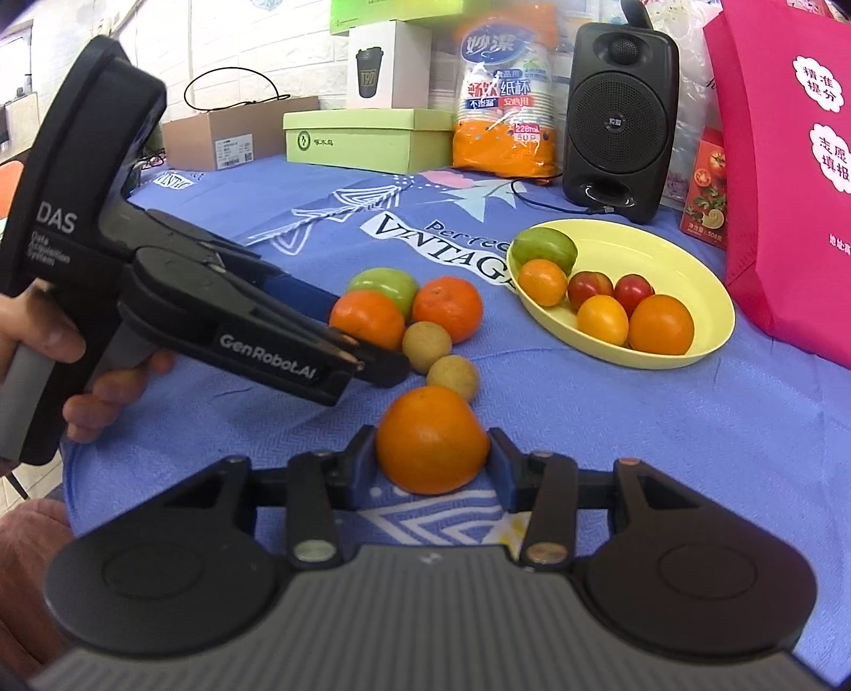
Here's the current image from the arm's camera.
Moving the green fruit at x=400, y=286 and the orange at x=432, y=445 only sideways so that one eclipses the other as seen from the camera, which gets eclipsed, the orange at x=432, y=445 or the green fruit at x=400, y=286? the green fruit
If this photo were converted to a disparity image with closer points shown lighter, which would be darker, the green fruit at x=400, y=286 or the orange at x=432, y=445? the green fruit
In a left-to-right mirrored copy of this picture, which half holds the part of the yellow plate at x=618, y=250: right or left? left
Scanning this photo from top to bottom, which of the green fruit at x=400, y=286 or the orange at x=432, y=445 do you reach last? the orange
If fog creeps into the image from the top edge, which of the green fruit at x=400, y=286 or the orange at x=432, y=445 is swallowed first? the green fruit
